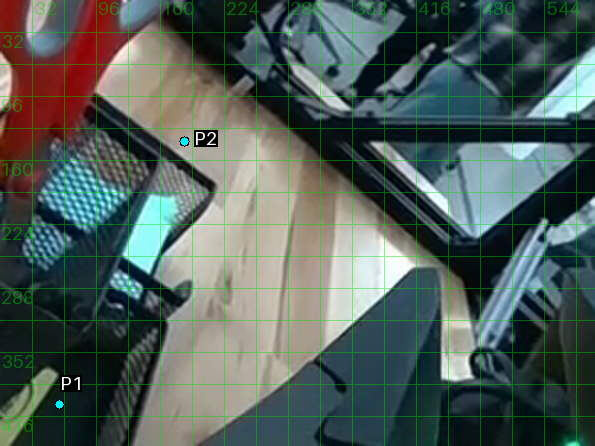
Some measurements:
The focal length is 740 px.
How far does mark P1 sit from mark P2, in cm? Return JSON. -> {"answer_cm": 26.0}
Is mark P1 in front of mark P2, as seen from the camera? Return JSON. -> {"answer": true}
